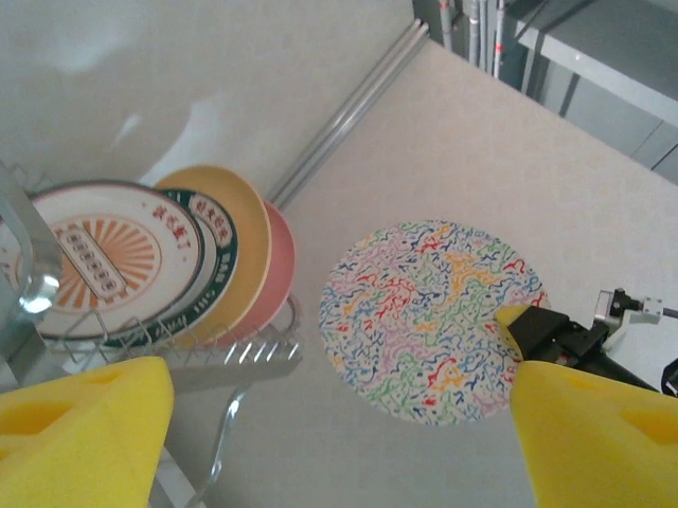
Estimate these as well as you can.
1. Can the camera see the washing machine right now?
no
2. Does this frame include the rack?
yes
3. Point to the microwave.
not in view
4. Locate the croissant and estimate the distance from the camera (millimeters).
not visible
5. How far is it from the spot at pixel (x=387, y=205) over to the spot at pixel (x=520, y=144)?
approximately 257 mm
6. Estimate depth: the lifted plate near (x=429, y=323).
approximately 455 mm
